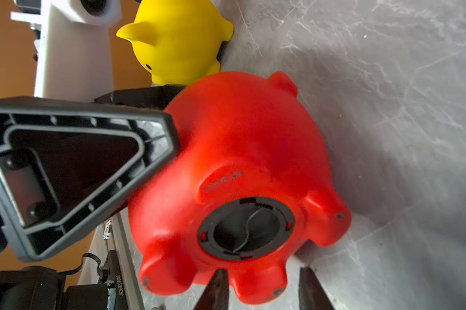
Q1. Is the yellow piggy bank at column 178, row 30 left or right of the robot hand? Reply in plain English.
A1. Looks like left.

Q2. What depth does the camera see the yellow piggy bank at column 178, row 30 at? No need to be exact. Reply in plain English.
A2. I'd say 26 centimeters.

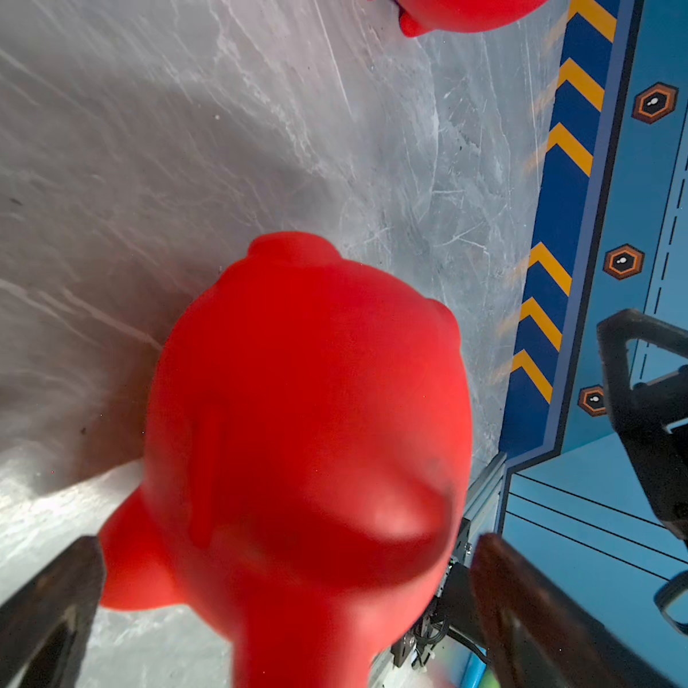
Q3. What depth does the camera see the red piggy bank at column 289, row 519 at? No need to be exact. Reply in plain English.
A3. I'd say 8 centimeters.

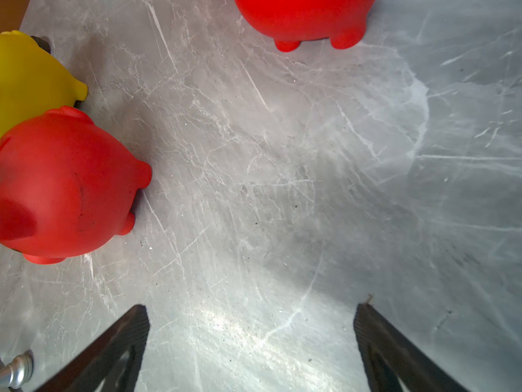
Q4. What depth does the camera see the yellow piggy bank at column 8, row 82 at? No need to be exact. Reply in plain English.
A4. I'd say 24 centimeters.

